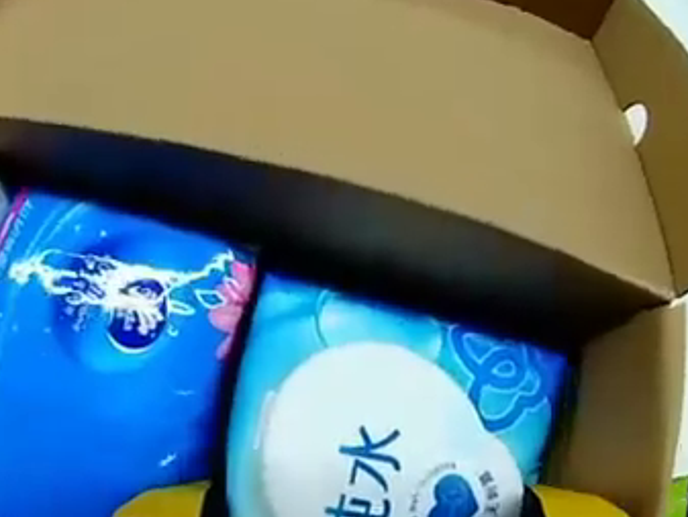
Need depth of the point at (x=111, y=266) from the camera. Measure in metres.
0.108 metres
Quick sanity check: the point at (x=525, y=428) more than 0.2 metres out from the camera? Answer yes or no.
no
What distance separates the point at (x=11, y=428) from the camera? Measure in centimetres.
8.8 centimetres
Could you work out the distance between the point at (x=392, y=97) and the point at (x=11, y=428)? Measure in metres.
0.142 metres
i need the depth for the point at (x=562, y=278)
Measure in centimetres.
10.0 centimetres
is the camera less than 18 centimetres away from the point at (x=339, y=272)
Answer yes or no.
yes
